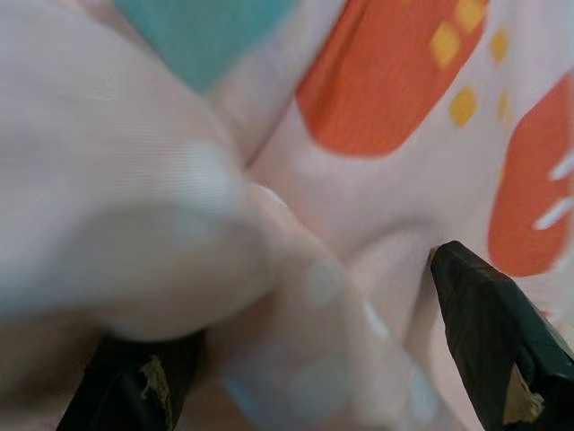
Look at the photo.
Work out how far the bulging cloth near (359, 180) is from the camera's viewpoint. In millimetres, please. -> 90 millimetres
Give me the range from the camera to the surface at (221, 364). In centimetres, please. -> 7.4 centimetres
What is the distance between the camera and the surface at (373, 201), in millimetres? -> 92 millimetres
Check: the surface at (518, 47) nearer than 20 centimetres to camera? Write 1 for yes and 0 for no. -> 1
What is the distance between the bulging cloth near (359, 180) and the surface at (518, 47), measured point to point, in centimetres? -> 7.2 centimetres
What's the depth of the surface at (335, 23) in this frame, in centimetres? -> 8.9 centimetres
